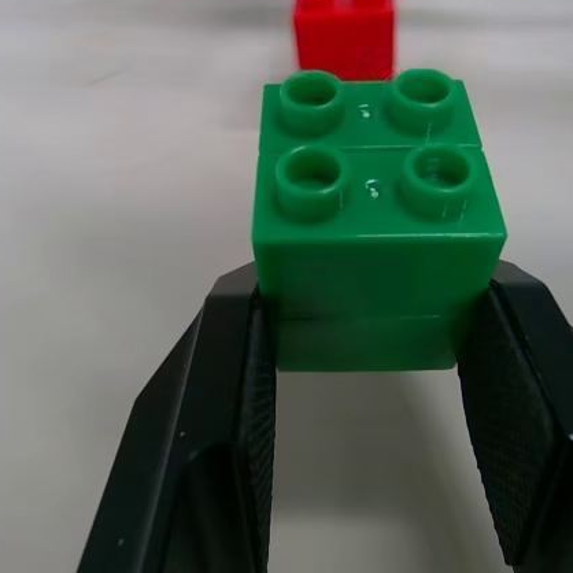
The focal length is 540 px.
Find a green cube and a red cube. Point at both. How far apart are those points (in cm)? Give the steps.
Green cube: at (370, 224), depth: about 7.4 cm
Red cube: at (343, 18), depth: about 16.0 cm
Gap in the image plane: about 6.5 cm
Depth gap = 16.0 - 7.4 = 8.6 cm
Total distance = sqrt(gap in the image plane^2 + depth gap^2) = sqrt(6.5^2 + 8.6^2) = 10.8 cm
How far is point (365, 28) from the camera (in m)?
0.162
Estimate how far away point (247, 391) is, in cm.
6.4
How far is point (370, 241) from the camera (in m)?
0.072
